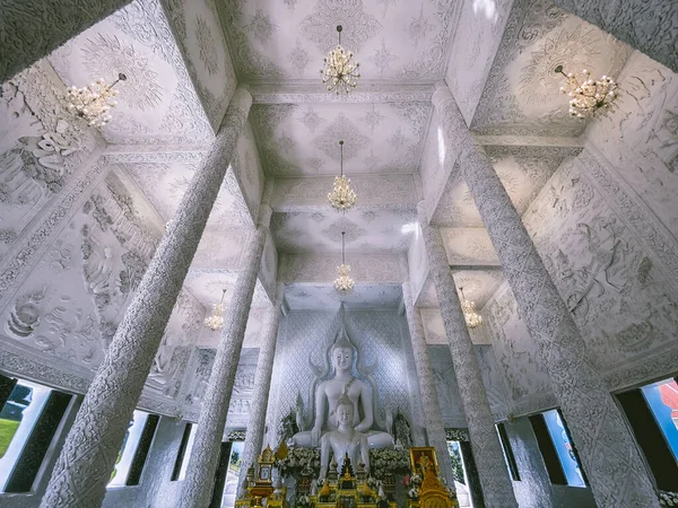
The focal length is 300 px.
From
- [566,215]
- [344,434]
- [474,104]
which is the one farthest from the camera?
[344,434]

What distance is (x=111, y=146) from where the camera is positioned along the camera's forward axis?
19.8 feet

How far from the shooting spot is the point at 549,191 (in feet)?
22.7

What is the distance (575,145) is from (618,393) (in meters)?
4.60

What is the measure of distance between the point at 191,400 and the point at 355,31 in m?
12.0

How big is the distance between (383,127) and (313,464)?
376 inches

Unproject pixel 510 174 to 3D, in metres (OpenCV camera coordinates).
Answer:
(3.92, -1.82, 6.93)

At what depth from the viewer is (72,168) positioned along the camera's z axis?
5.42 metres

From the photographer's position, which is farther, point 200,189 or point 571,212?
point 571,212

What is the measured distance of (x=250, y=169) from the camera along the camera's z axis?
25.8 ft

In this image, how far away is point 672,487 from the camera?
4.61m

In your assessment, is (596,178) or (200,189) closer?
(200,189)

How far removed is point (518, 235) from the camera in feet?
12.0

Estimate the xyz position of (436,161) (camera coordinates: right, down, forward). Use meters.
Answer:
(2.46, -2.32, 7.63)

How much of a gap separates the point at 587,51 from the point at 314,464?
11.0 meters

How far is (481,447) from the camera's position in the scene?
14.9ft

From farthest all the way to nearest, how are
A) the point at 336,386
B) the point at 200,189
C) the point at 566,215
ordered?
the point at 336,386, the point at 566,215, the point at 200,189

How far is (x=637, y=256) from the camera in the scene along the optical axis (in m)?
4.87

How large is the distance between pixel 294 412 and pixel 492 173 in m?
9.97

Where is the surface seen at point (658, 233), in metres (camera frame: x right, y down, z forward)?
(4.73, -0.31, 4.49)

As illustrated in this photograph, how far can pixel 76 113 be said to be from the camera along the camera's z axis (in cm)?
532

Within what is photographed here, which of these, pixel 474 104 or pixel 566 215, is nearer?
pixel 474 104

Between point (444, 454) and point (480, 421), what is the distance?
10.6 feet
